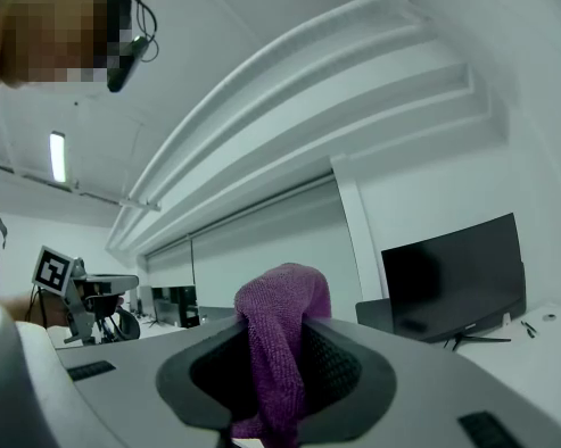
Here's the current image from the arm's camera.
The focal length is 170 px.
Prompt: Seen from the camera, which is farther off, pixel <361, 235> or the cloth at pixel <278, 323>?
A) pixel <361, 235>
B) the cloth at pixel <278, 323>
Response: A

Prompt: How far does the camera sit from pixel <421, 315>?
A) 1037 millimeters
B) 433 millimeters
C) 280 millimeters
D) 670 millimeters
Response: B

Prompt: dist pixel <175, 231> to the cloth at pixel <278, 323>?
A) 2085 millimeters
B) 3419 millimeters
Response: A

